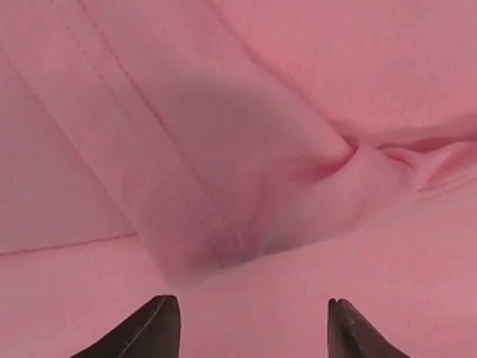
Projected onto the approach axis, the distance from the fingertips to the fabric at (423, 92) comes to 6 cm.
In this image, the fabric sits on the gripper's right.
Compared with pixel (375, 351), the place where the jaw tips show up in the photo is higher.
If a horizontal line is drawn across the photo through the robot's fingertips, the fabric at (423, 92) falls above it.
